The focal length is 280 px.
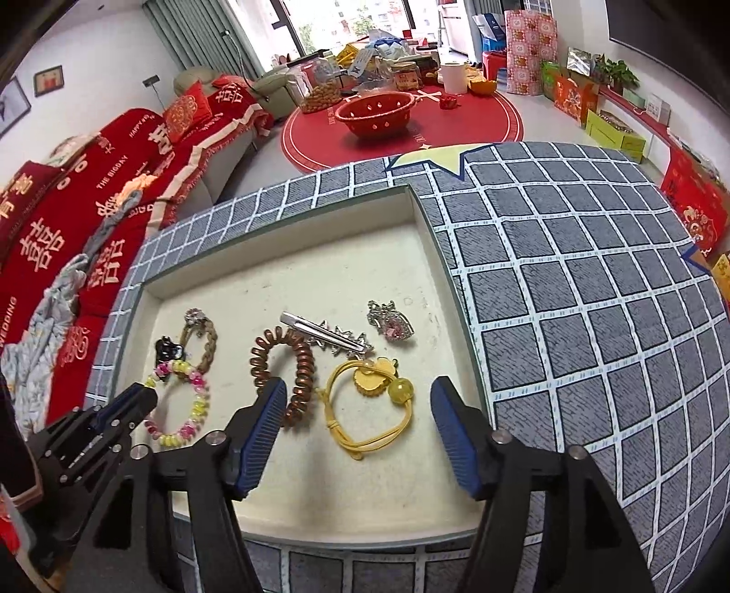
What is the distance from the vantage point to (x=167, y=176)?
3.155ft

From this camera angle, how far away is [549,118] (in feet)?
3.791

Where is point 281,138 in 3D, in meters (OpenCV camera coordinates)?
(-0.232, -0.532, 0.720)

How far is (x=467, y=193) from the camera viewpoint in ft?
0.712

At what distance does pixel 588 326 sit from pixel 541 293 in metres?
0.040

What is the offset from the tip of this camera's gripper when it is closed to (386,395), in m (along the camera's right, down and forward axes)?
(0.015, 0.010, 0.023)

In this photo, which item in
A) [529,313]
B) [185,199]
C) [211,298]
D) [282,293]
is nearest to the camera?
[529,313]

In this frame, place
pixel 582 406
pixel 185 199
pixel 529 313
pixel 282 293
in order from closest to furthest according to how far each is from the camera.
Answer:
pixel 582 406 → pixel 529 313 → pixel 282 293 → pixel 185 199

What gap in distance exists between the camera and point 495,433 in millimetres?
74

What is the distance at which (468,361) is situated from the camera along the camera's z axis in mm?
127

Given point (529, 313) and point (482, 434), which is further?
point (529, 313)

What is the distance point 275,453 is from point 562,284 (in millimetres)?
215

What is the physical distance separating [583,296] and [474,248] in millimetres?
88

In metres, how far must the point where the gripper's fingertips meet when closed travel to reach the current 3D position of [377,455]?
0.042

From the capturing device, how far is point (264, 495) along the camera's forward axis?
138 millimetres

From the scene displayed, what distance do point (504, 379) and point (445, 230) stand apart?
119 millimetres

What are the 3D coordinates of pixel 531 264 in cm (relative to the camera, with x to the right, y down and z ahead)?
(12.1, -3.3, 16.7)

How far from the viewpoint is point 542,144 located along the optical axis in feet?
0.744

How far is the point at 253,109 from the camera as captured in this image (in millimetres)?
1517

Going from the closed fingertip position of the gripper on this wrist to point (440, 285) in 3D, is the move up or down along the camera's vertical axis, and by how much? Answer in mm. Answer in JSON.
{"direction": "up", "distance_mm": 53}

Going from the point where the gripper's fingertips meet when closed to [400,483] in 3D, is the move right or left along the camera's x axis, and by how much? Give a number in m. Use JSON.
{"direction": "right", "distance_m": 0.021}

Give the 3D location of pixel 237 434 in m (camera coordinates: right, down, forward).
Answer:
(-0.038, 0.038, 0.077)

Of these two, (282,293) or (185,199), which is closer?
(282,293)

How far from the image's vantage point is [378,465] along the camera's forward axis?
134 mm

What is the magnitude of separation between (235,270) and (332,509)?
21.0 centimetres

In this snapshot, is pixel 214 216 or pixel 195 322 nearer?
pixel 195 322

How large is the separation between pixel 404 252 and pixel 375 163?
5.58 inches
